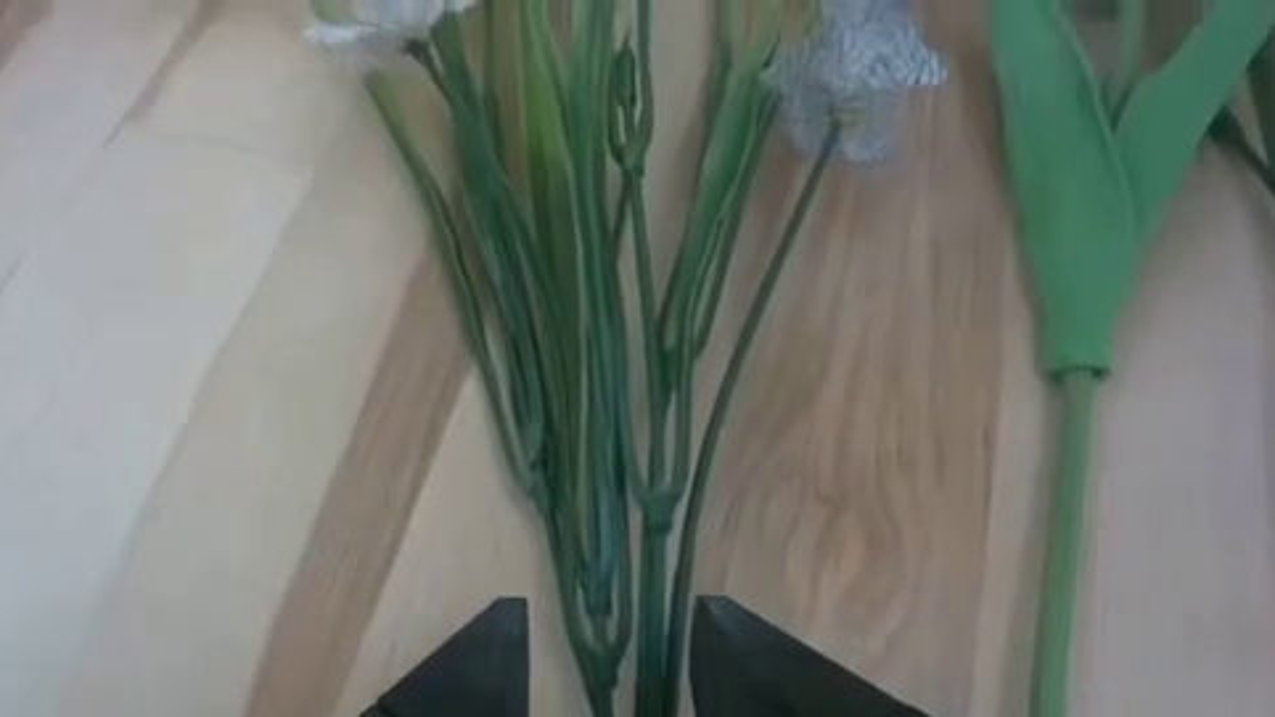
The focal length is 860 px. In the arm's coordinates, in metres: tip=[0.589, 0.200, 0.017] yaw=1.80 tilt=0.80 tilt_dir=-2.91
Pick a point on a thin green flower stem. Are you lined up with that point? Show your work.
Thin green flower stem: pixel (1064, 551)
Where the gripper would land if lowered vertically: (600, 662)
Offset right in the picture ≈ 0.075 m
Offset up in the picture ≈ 0.017 m
Picture right, in the arm's axes = (cos(yaw), sin(yaw)) = (cos(1.80), sin(1.80)) = (-0.227, 0.974)
Picture up, in the arm's axes = (-sin(yaw), cos(yaw)) = (-0.974, -0.227)
Move = offset right × picture right + offset up × picture up = 0.075 × (-0.227, 0.974) + 0.017 × (-0.974, -0.227) = (-0.034, 0.069) m
Goal = tip + move = (0.589, 0.200) + (-0.034, 0.069) = (0.555, 0.269) m
Length of the move = √((-0.034)² + 0.069²) = 0.077 m
Lined up (within 0.02 m)? 0.077 ≥ 0.02, so no
